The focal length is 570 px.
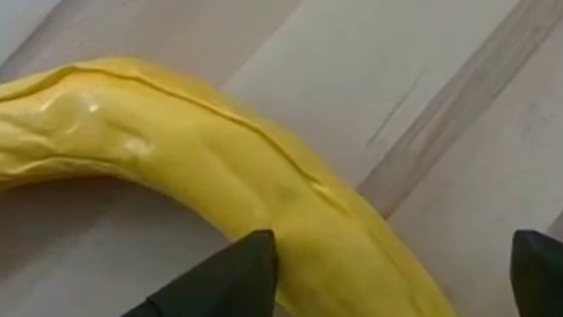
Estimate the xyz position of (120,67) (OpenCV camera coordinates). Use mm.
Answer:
(-34, -20, 126)

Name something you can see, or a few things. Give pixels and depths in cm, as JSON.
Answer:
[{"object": "banana", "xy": [218, 211], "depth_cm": 11.8}]

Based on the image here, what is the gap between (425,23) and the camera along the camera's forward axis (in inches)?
5.89

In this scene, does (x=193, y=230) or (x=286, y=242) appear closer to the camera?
(x=286, y=242)

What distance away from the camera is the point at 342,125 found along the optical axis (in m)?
0.148

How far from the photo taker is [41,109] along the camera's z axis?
0.124 metres

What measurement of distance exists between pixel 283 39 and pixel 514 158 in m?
0.069

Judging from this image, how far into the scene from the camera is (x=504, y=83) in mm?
145

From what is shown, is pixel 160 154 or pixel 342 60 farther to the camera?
pixel 342 60

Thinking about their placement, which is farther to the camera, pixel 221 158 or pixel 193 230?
pixel 193 230

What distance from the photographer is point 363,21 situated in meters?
0.151

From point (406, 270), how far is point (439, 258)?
0.032 metres

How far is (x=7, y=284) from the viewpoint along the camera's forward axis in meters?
0.150

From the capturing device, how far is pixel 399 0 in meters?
0.151

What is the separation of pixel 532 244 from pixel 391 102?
62 millimetres

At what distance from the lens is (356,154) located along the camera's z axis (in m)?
0.146

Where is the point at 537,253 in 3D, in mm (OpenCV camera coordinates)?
(43, 16, 91)

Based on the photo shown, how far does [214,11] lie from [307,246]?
7.6 centimetres
